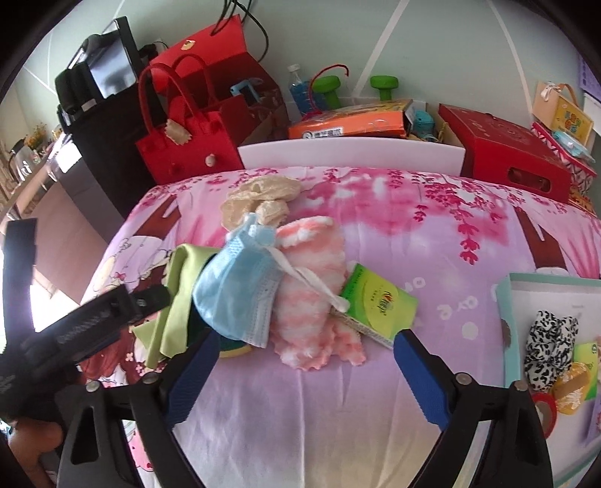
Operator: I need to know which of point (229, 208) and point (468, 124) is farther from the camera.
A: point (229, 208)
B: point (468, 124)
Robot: B
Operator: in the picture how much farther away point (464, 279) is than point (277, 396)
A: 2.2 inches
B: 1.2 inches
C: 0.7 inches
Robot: B
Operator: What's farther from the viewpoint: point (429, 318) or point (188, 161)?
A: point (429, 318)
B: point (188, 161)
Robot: B
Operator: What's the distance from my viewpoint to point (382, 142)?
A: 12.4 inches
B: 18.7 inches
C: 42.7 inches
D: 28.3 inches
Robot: A
